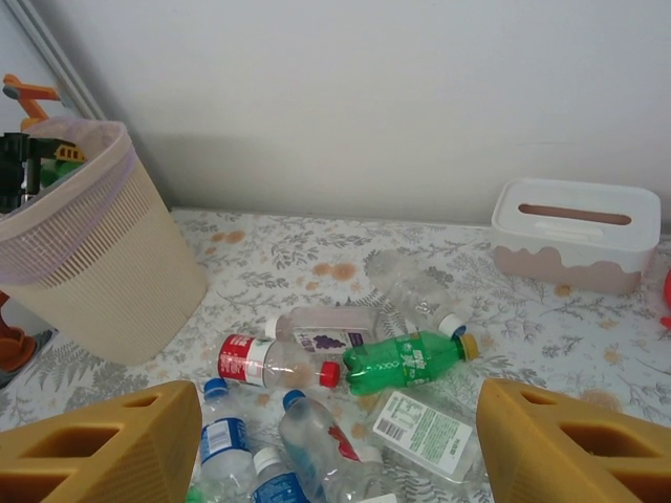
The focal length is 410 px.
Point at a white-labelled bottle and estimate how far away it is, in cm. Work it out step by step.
Position in the image: (268, 364)
Edge pixels: (213, 355), (339, 374)
Span in the image = √((339 - 213)² + (374 - 355)²) = 127 px
Actual span ≈ 16.8 cm
Distance = focal length · actual span / span in the image = 410 · 16.8 / 127 = 54.2 cm
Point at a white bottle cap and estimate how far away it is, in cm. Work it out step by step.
Position in the image: (266, 456)
Edge pixels: (254, 464), (278, 452)
Span in the image = √((278 - 254)² + (464 - 452)²) = 27 px
Actual span ≈ 2.8 cm
Distance = focal length · actual span / span in the image = 410 · 2.8 / 27 = 42.5 cm
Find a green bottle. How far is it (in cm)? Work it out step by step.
Position in the image: (415, 358)
Edge pixels: (347, 375), (476, 344)
Span in the image = √((476 - 347)² + (375 - 344)²) = 133 px
Actual span ≈ 15.7 cm
Distance = focal length · actual span / span in the image = 410 · 15.7 / 133 = 48.4 cm
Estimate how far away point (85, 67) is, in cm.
81.5
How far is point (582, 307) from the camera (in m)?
0.533
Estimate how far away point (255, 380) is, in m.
0.524
